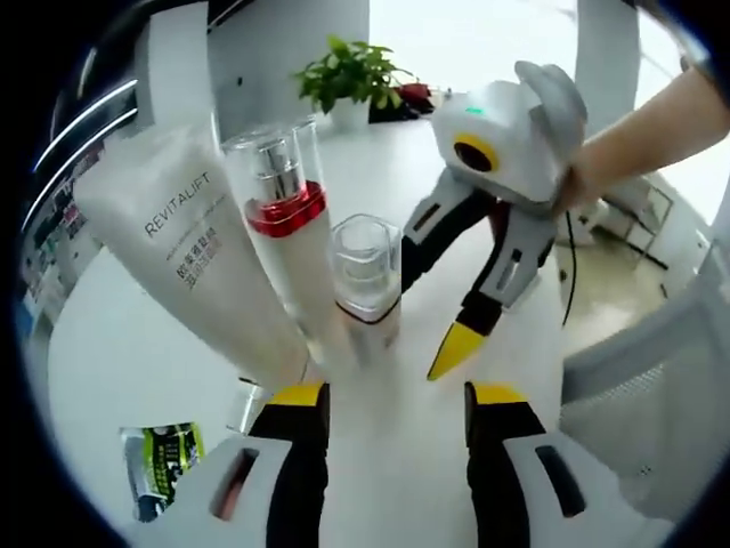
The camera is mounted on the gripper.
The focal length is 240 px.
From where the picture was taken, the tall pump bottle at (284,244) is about 10.6 cm away.
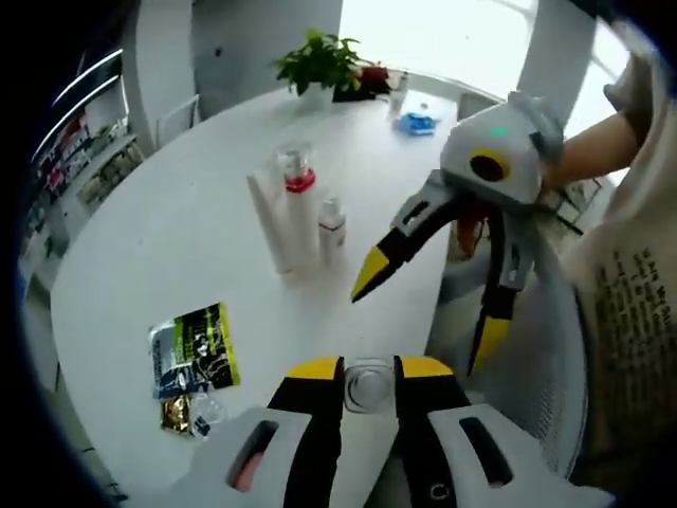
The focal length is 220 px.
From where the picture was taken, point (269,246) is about 23.5 cm away.
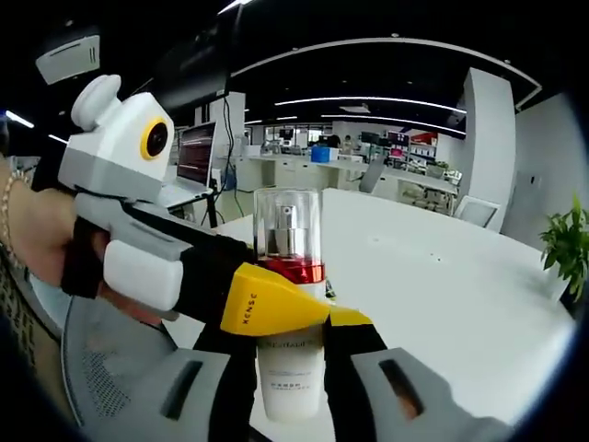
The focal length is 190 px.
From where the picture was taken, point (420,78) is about 238.6 cm away.
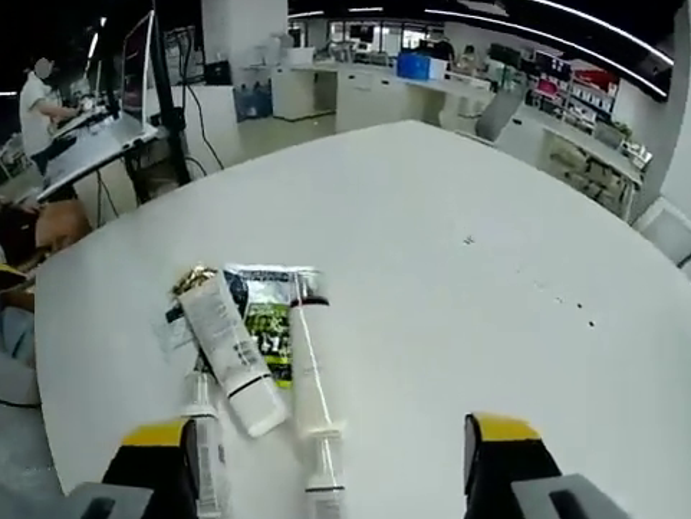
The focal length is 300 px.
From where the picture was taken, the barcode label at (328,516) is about 14.3 cm away.
